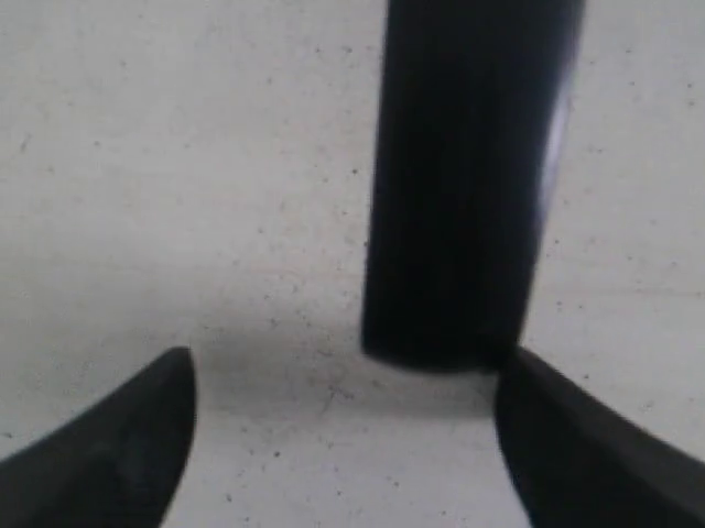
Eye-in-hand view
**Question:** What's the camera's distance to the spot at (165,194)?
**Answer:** About 5.1 in.

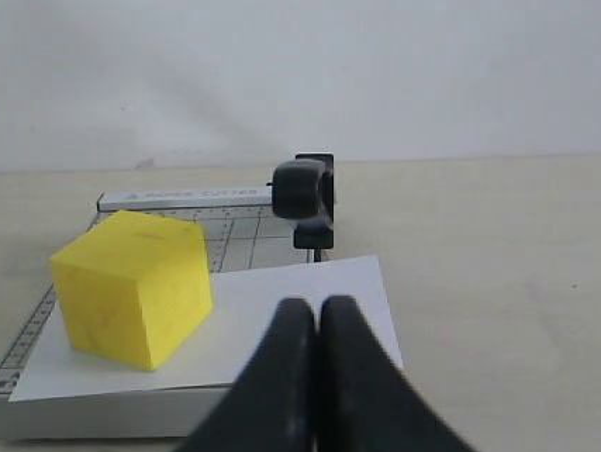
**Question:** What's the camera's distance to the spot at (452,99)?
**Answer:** About 25.7 in.

